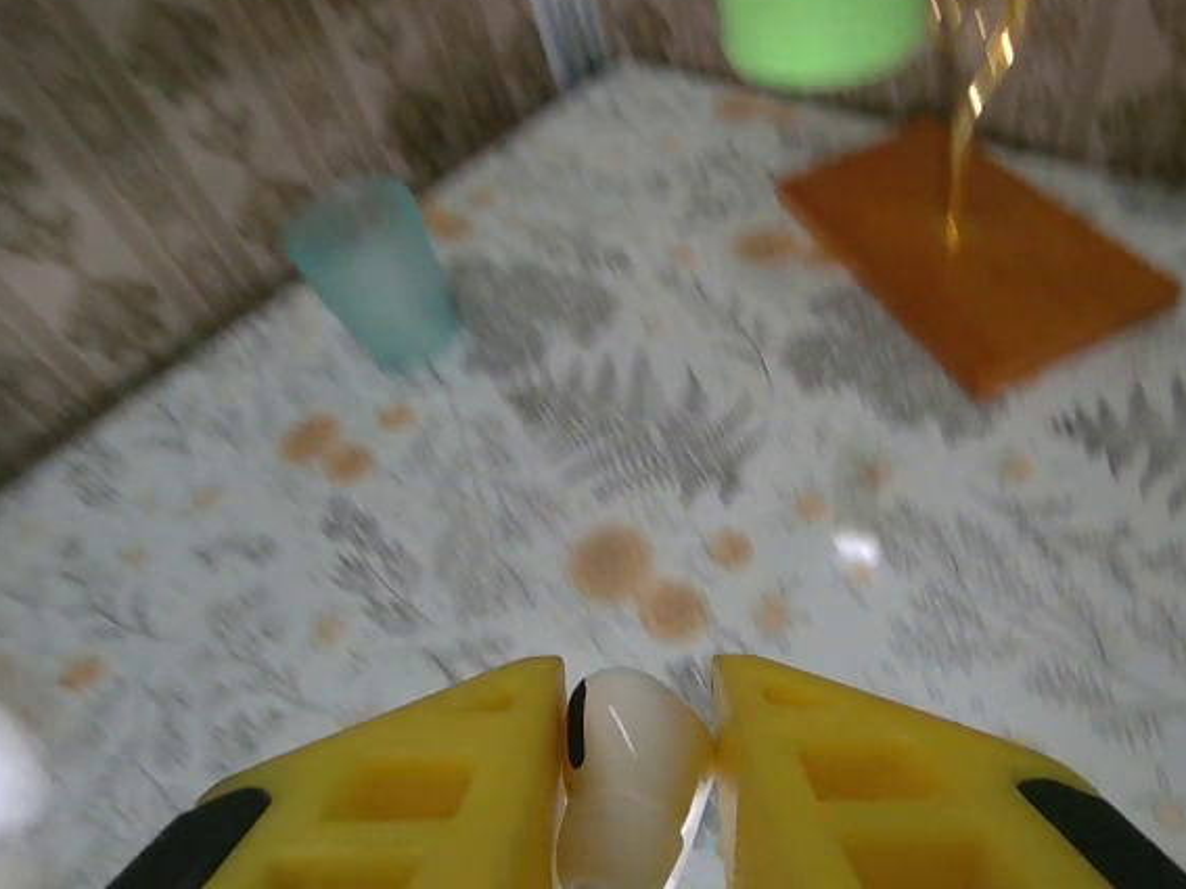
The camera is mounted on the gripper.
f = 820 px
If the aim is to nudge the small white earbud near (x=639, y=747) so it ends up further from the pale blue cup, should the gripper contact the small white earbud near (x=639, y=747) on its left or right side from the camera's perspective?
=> left
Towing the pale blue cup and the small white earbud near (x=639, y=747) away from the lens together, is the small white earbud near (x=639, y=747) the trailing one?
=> yes
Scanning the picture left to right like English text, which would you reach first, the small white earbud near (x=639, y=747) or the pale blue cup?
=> the pale blue cup
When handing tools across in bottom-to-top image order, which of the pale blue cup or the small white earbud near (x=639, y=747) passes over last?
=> the pale blue cup
